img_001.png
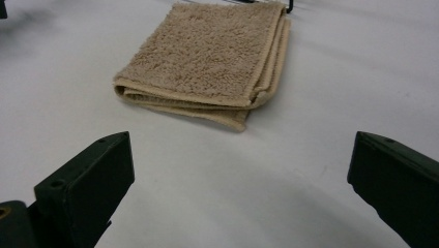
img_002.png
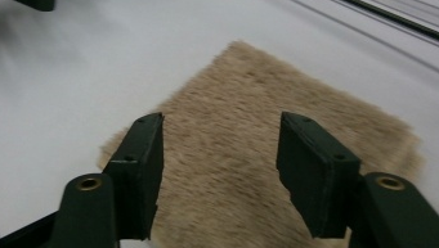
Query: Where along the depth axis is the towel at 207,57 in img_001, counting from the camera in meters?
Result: 0.187
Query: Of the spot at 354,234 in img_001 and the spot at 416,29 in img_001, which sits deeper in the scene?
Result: spot at 416,29 in img_001
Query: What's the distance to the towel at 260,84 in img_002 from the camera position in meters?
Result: 0.173
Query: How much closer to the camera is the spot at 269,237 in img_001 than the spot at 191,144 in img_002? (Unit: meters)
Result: 0.036
